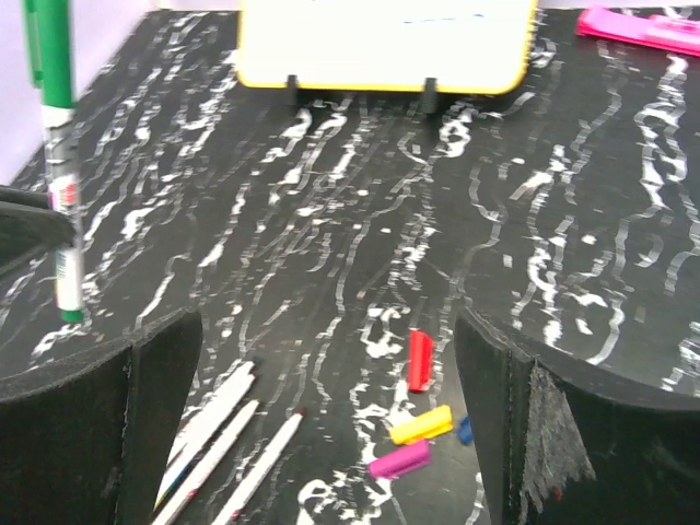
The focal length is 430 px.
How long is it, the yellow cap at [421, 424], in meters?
0.042
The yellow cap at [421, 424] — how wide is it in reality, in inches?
0.7
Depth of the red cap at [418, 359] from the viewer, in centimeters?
30.0
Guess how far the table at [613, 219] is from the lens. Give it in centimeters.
31.4
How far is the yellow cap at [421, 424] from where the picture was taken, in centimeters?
28.0
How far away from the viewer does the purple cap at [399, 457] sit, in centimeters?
27.5
